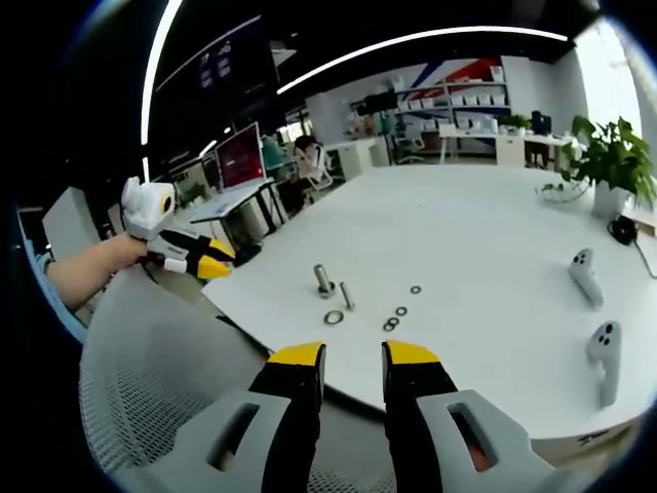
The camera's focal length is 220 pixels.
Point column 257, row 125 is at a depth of 0.703 m.
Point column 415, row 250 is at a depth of 0.479 m.
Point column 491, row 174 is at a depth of 0.807 m.
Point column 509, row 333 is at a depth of 0.234 m.
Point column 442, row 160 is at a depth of 2.754 m.
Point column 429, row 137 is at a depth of 4.149 m.
